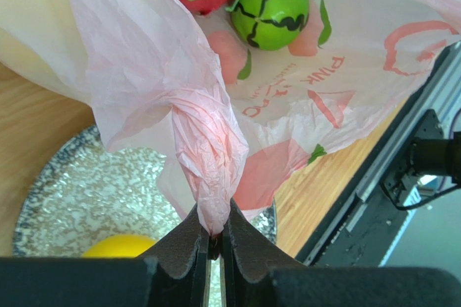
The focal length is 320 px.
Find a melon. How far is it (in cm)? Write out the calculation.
Location: (271, 9)
Opposite edges: (230, 15), (308, 15)
Size in the image = 308 - 230 = 78 px
True size ~ 8.2 cm
Distance = focal length * true size / size in the image = 320 * 8.2 / 78 = 33.6 cm
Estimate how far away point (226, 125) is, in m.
0.120
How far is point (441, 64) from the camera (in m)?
0.629
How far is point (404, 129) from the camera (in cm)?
55.7
